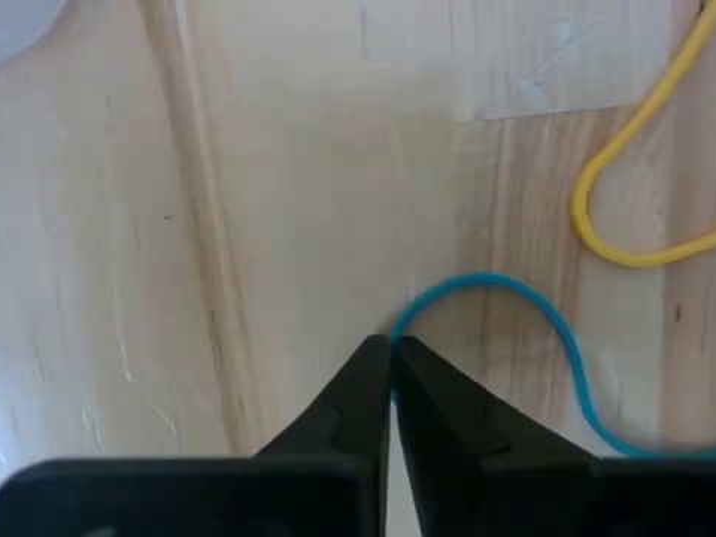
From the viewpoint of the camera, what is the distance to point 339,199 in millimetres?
99

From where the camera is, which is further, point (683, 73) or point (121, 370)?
point (121, 370)

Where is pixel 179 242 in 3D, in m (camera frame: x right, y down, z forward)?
(-0.038, -0.006, 0.102)

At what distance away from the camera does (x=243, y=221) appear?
10.0 centimetres

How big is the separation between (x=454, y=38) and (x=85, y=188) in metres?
0.079

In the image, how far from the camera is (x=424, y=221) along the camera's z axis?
99 mm

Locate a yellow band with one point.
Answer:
(655,178)

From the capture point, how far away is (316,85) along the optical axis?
0.304ft

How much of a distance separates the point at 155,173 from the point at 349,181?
1.57 inches

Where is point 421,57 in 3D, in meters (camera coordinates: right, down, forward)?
(0.012, -0.039, 0.091)

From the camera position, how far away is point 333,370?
0.351 ft

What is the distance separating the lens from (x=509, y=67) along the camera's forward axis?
3.56 inches

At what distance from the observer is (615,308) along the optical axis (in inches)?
3.99

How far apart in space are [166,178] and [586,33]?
0.279 ft

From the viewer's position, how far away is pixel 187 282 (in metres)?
0.104

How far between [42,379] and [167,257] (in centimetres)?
4.3

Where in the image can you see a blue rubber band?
(575, 360)
